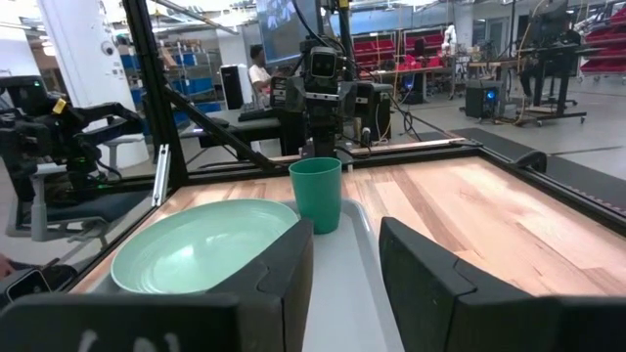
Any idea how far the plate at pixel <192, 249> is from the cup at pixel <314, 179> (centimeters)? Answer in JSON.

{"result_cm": 21.7}

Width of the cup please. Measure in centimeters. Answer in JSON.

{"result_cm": 6.6}

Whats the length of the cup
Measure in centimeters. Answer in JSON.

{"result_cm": 11.8}

